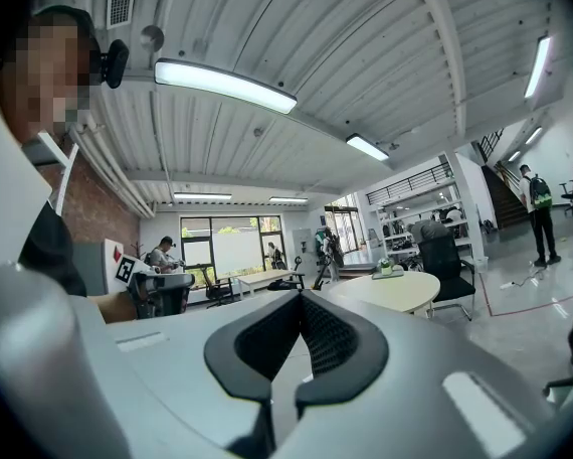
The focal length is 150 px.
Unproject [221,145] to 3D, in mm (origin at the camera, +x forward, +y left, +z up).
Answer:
(2024, 1008, 1244)

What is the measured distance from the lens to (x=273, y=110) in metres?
1.280

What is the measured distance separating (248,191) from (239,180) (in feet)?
3.199

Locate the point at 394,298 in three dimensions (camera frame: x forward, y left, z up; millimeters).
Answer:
(878, -742, -505)

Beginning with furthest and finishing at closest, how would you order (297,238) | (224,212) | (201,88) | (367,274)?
(297,238)
(224,212)
(367,274)
(201,88)

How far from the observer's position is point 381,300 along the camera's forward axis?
3.023ft

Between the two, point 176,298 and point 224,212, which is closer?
point 176,298

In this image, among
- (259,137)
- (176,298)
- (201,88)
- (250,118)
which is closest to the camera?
(176,298)

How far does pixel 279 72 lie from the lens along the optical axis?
3.362 ft

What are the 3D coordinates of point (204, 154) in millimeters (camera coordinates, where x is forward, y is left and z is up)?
(2145, 1349, 1173)

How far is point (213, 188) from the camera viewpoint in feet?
11.458

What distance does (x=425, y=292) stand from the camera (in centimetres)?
76.2

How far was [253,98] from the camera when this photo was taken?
100.8 centimetres

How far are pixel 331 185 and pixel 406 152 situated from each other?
2292 millimetres

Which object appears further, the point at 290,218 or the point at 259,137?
the point at 290,218

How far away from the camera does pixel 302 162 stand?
2.870 metres

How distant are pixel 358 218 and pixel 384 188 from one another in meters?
1.972

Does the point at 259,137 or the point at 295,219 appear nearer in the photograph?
the point at 259,137

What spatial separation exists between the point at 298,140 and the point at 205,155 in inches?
60.22

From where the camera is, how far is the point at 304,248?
5.495m

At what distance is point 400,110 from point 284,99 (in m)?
1.851

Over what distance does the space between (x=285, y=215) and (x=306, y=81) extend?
4703mm

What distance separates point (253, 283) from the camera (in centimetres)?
260.5
